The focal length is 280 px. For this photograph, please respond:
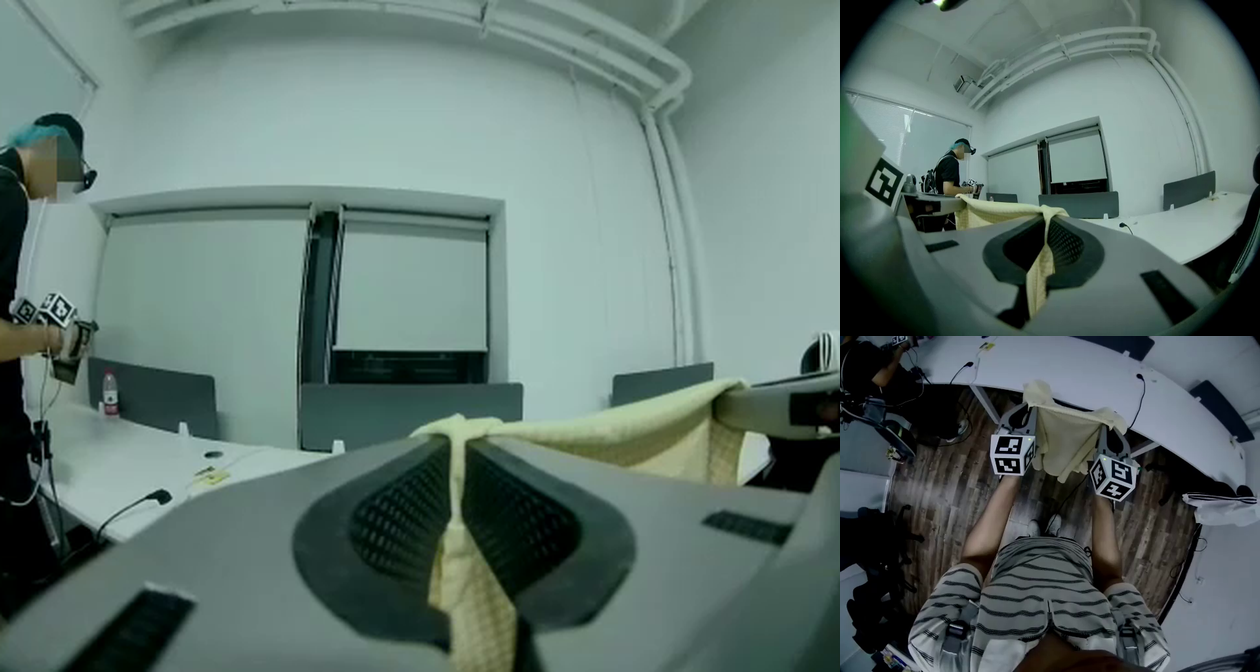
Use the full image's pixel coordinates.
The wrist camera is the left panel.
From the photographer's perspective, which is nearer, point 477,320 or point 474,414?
point 474,414

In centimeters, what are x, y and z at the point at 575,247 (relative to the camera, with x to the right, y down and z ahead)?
(69.8, -39.5, 108.7)

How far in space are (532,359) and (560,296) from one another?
0.299 m

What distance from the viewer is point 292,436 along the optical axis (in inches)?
44.62

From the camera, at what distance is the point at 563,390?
3.522ft

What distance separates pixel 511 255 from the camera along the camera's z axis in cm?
105.8

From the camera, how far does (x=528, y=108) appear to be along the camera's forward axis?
3.542 ft

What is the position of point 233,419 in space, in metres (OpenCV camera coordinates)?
(-0.811, 0.376, 1.111)

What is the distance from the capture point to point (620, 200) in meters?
1.118

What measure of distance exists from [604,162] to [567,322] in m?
0.945

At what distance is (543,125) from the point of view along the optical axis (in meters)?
1.084

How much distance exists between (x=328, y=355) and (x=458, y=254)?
734 mm

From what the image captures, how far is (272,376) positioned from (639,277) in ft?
5.852

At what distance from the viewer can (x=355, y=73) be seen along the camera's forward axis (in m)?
1.015

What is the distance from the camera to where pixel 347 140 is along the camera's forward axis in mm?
1014

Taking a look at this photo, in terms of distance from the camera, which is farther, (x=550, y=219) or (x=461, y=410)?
(x=550, y=219)
